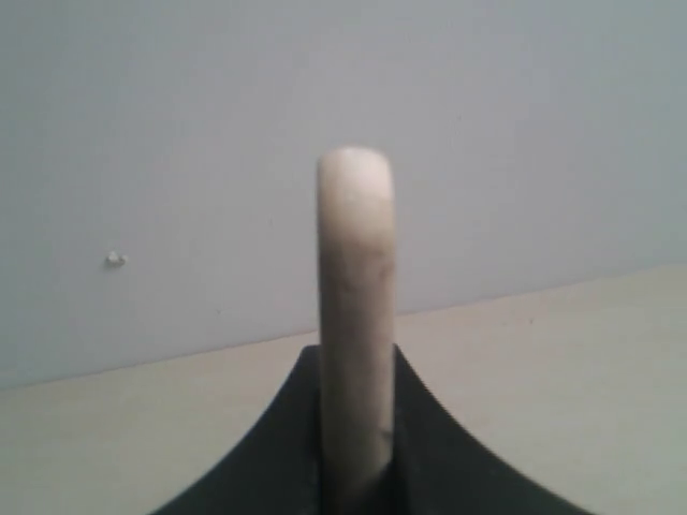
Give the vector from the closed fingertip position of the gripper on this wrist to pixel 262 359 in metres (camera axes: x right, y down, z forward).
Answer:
(-0.082, 0.091, 0.416)

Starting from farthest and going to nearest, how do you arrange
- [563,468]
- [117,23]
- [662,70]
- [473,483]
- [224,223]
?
[224,223] > [117,23] > [662,70] > [563,468] > [473,483]

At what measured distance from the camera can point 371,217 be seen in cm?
7.1

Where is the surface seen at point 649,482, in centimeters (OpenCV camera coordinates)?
(16.9, 13.5, 29.2)

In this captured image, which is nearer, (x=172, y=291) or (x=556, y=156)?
(x=556, y=156)

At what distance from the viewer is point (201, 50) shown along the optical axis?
0.45m

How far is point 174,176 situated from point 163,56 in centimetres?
10.8

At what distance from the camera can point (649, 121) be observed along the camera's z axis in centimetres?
42.5

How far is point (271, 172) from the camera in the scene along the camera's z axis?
0.48 metres

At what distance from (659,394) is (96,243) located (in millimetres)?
509

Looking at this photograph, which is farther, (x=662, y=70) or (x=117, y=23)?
(x=117, y=23)

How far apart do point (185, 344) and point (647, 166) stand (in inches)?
18.97

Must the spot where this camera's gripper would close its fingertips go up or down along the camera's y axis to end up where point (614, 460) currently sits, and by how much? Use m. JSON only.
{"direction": "down", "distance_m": 0.097}

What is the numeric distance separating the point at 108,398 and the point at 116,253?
0.503 feet

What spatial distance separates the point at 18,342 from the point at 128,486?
0.960 feet

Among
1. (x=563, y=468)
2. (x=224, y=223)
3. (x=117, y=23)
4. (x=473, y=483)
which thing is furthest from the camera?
(x=224, y=223)

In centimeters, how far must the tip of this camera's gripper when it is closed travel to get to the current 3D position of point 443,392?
31.2

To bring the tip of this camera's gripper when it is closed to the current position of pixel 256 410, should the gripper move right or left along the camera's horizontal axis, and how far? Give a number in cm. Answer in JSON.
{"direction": "left", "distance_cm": 7.6}

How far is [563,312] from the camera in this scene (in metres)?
0.46

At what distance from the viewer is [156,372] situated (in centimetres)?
58.0

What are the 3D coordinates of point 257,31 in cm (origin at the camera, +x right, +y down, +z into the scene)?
(-6.9, -16.8, 43.6)

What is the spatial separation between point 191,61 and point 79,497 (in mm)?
369

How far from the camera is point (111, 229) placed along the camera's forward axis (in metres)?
0.54

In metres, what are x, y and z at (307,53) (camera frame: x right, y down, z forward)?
(-0.028, -0.152, 0.437)

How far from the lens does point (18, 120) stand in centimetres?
50.2

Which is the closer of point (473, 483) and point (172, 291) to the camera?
point (473, 483)

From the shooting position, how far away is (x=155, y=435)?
476 mm
